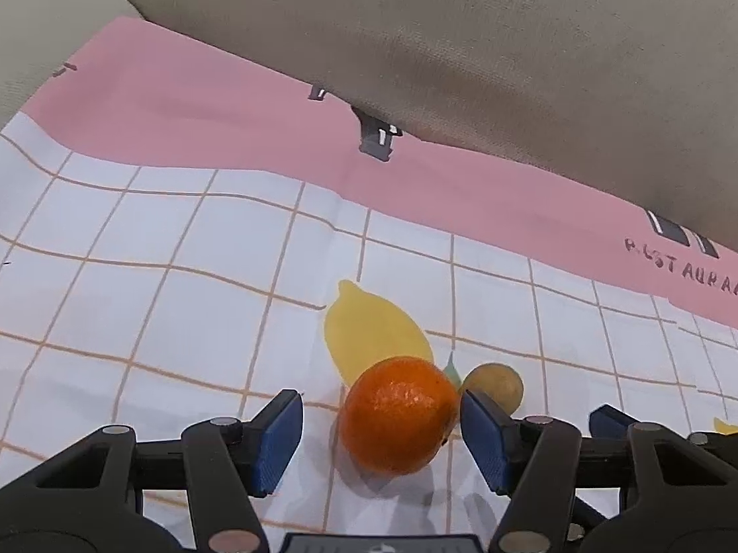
- What's the grasp width for the orange?
[1] 0.036 metres [2] 0.022 metres
- [1]
- Please report the distance between the lens and the orange.
[1] 0.056 metres [2] 0.158 metres [3] 0.094 metres
- [2]
